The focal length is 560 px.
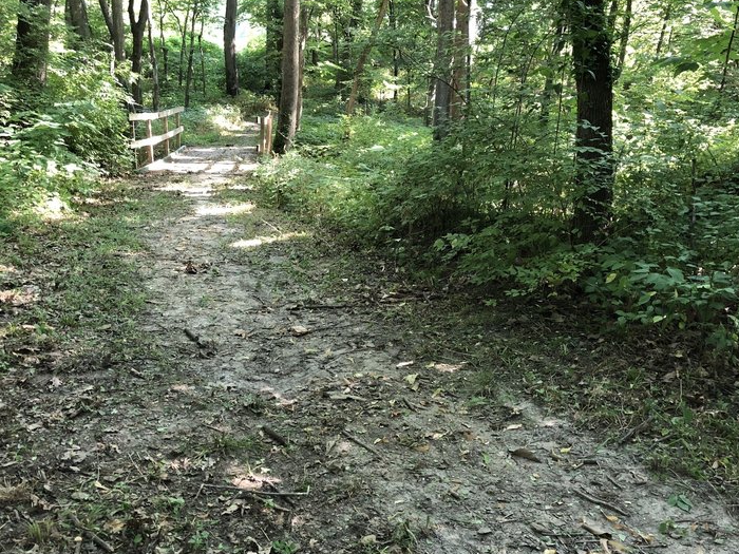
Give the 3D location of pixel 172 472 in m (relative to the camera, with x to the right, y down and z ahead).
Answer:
(-1.09, 1.08, 3.08)

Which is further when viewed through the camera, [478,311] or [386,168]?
[386,168]

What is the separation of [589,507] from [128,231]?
256 inches

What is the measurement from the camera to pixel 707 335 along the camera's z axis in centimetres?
421

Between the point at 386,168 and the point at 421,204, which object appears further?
the point at 386,168

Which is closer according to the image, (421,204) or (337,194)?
(421,204)

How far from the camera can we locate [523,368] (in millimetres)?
4319

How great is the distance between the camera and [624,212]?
16.7 feet

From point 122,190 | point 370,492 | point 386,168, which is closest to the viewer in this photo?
point 370,492

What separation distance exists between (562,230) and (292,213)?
5.07 meters

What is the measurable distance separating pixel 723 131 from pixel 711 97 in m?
0.38

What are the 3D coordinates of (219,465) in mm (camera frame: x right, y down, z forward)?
(-862, 1080, 3182)

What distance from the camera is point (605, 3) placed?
16.6 feet

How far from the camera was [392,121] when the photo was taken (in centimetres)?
2065

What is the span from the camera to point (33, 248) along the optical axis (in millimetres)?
6093

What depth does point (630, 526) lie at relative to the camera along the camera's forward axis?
289 centimetres

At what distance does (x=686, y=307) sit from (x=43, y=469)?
14.6ft

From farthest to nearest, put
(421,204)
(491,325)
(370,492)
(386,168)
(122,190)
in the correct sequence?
1. (122,190)
2. (386,168)
3. (421,204)
4. (491,325)
5. (370,492)

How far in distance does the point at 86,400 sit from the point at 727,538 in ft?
12.3

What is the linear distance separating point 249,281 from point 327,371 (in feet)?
7.30

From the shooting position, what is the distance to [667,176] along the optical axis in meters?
5.20

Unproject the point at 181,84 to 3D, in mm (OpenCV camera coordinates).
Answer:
(-10710, -10910, 31151)

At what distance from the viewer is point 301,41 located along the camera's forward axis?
18350 millimetres
